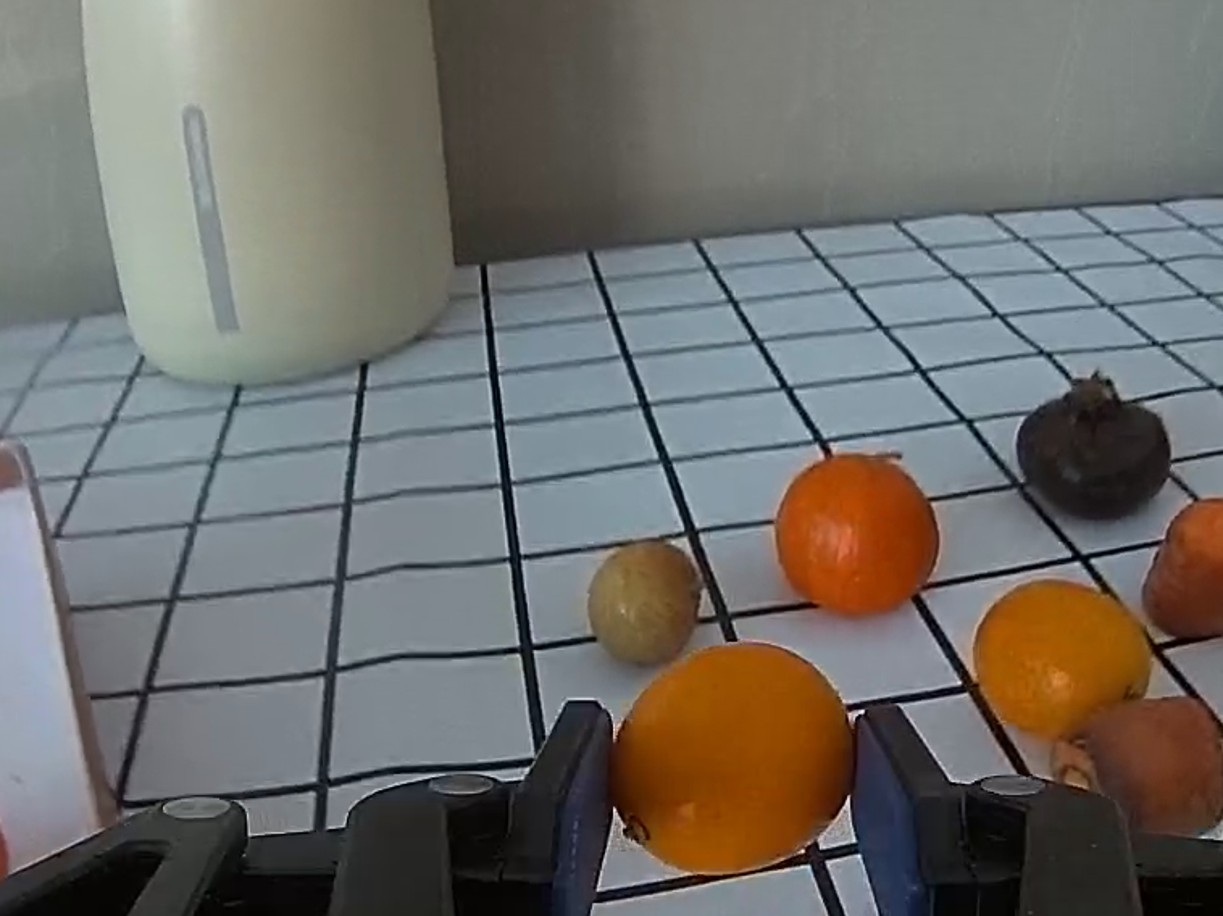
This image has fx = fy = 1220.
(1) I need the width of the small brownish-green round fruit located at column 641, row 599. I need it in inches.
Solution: 1.0 in
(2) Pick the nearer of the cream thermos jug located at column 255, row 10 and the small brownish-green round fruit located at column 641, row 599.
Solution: the small brownish-green round fruit
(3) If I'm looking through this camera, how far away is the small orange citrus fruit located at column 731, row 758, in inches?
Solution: 5.5 in
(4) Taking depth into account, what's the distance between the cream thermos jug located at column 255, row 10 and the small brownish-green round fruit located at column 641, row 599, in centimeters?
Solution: 24.8 cm
